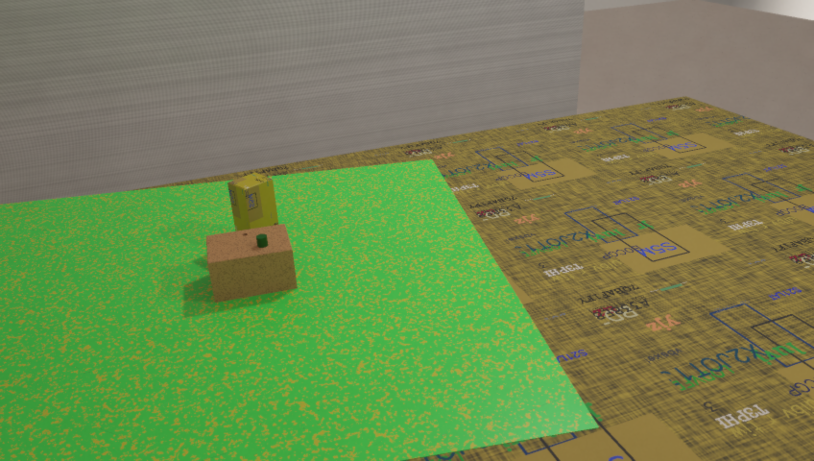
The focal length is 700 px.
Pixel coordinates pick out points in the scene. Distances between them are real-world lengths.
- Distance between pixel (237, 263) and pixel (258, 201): 8.2 centimeters
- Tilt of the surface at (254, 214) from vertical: 0°
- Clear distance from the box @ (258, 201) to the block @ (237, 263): 2.4 centimeters
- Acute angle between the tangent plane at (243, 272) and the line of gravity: 0°
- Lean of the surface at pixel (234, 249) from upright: 90°
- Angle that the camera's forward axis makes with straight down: 63°
